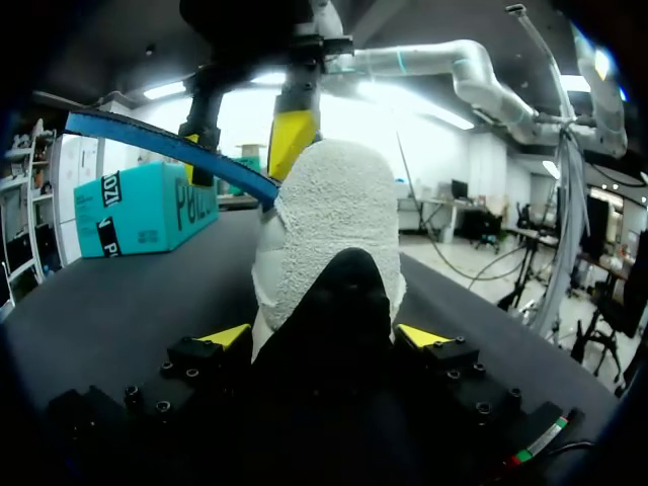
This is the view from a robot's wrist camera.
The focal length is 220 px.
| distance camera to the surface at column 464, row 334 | 0.13 m. |
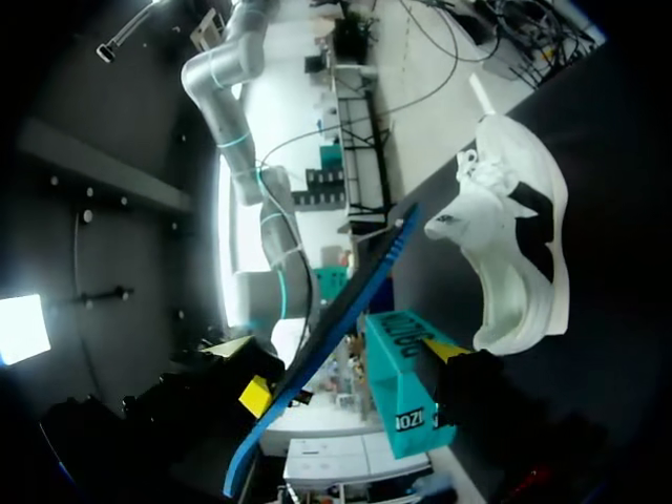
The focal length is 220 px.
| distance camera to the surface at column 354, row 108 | 3.17 m. |
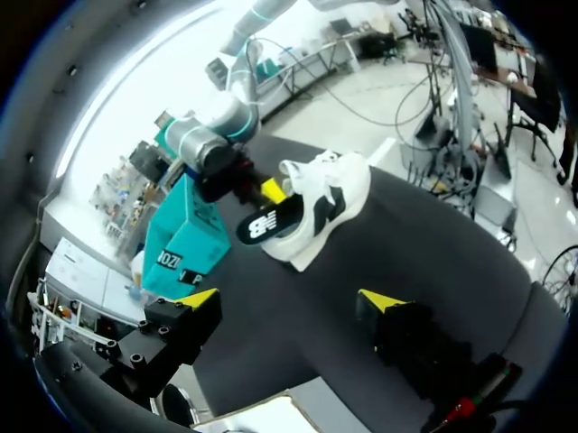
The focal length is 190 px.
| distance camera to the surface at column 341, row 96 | 2.32 m. |
